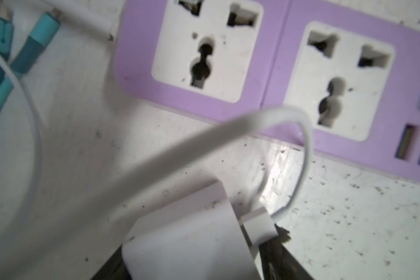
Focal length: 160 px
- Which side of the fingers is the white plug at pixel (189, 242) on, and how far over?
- Left: 0.4 centimeters.
